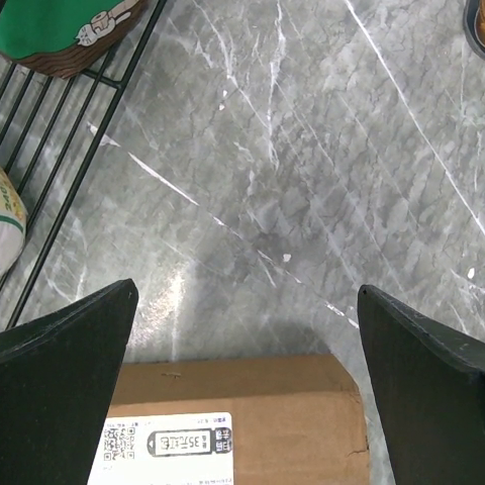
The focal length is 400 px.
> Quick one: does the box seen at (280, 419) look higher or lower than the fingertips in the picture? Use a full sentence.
The box seen at (280, 419) is lower in the picture.
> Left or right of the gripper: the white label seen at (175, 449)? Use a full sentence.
In the photo, the white label seen at (175, 449) is found to the left of the gripper.
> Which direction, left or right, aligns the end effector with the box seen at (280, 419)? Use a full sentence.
In the photo, the box seen at (280, 419) is found to the right of the gripper.
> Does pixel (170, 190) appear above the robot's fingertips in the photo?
Yes.
